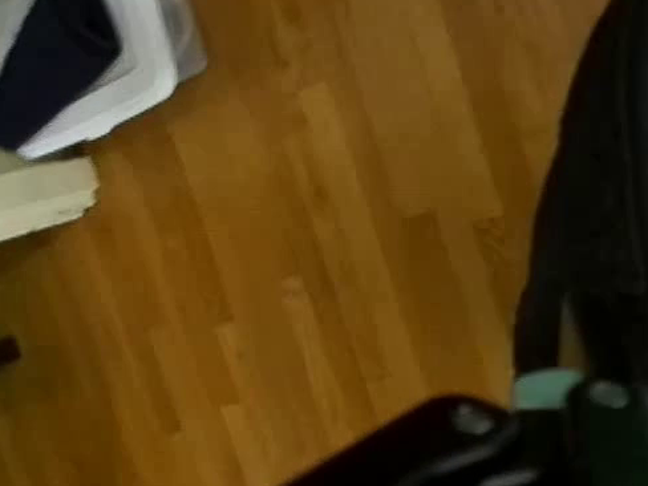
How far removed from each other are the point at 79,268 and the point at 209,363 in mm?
368

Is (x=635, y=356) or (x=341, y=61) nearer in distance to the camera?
(x=635, y=356)

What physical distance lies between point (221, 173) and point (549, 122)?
64.9 centimetres

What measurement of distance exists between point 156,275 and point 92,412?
41.4cm

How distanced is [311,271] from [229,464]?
490 millimetres

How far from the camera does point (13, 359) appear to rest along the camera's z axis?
2.28 m

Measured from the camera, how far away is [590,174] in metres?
0.16

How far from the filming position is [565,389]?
13.5cm

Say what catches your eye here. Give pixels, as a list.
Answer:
- mat (620, 116)

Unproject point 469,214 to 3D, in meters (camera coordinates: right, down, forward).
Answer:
(0.230, -0.045, 1.515)

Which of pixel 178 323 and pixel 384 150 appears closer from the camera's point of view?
pixel 384 150

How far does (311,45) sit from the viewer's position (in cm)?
161.0

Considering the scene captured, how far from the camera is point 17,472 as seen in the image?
238.9 cm

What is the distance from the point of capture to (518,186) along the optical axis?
1.45 meters

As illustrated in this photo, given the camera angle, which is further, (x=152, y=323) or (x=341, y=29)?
(x=152, y=323)

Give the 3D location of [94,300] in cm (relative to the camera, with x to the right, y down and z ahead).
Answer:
(-47.0, 12.1, 208.6)

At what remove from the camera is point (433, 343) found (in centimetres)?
161.4

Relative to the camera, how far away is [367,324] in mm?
1686
